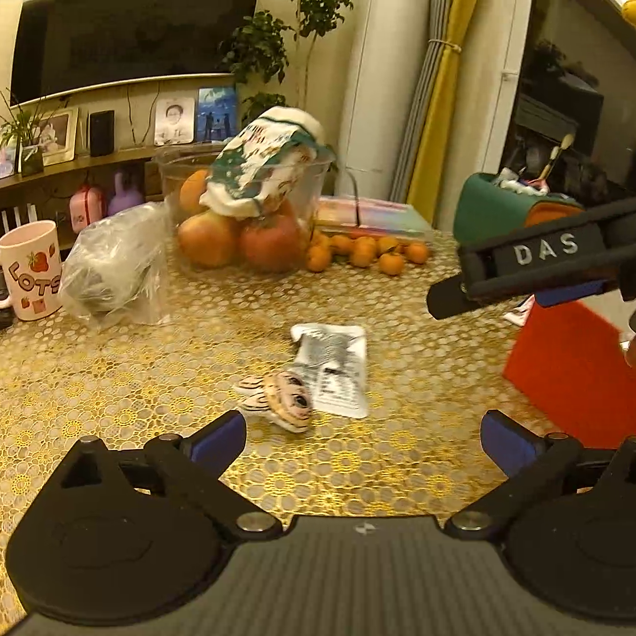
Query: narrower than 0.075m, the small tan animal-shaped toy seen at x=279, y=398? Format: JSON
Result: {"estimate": true}
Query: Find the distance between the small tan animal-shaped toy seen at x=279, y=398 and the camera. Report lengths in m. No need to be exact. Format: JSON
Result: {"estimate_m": 0.24}
